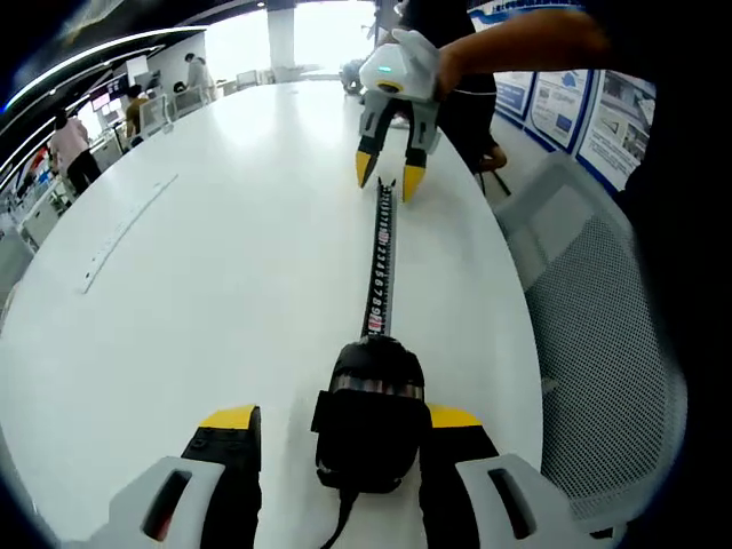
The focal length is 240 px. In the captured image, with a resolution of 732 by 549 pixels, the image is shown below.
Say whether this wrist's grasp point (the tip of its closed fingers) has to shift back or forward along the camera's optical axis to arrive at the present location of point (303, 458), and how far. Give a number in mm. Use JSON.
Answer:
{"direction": "forward", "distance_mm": 21}

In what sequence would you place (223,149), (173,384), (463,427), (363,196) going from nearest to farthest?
(463,427) → (173,384) → (363,196) → (223,149)

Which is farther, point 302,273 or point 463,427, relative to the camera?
point 302,273

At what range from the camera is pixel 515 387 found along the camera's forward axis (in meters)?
0.170

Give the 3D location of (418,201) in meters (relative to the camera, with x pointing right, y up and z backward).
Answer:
(0.090, 0.121, -0.312)

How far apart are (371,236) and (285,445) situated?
8.59 inches

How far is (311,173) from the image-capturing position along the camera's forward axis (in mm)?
342

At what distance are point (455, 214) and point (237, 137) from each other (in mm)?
526

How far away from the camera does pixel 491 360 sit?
0.608 feet

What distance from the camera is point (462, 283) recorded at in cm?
23.3

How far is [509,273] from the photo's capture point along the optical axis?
24.7 centimetres

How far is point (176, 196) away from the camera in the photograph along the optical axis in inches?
12.16

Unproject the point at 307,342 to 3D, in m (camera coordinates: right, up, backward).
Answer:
(-0.036, -0.042, -0.188)

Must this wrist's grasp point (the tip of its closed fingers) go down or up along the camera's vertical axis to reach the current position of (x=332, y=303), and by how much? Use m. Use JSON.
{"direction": "up", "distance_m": 0.046}

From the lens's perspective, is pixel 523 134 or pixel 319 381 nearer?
pixel 319 381

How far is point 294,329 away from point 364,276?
8.3 centimetres

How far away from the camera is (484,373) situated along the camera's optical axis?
179 millimetres

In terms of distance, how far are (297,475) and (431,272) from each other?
0.709ft

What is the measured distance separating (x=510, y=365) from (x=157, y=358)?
325 mm

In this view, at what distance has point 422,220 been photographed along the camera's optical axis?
28.8 cm

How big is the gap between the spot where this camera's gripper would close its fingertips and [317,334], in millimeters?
86

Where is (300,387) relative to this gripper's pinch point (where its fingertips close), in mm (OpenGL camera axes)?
(-42, -13, -51)

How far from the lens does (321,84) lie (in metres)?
1.114

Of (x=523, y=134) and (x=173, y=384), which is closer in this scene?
(x=173, y=384)

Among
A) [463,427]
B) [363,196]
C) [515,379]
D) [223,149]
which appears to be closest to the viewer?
[463,427]

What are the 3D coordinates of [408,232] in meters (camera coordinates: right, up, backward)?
(0.065, 0.066, -0.272)

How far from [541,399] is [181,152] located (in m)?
0.819
